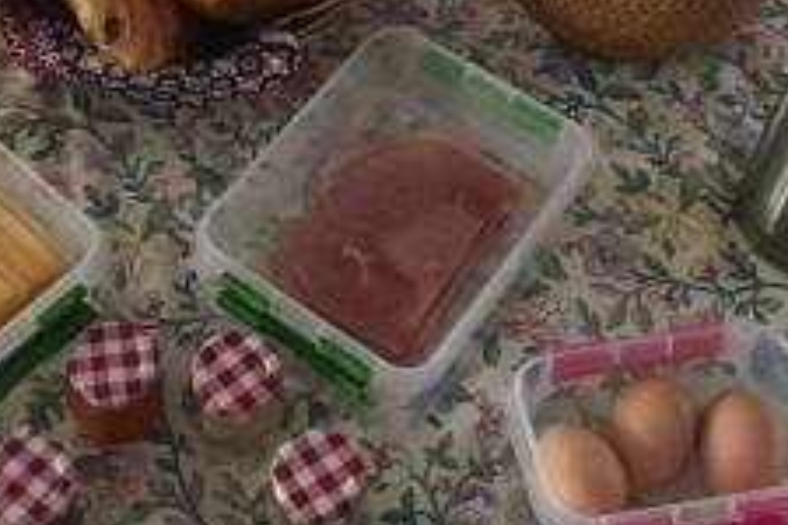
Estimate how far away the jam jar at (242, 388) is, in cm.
67.6
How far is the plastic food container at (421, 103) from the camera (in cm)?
79.3
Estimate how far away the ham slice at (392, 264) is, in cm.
76.0
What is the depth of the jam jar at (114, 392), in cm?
66.7
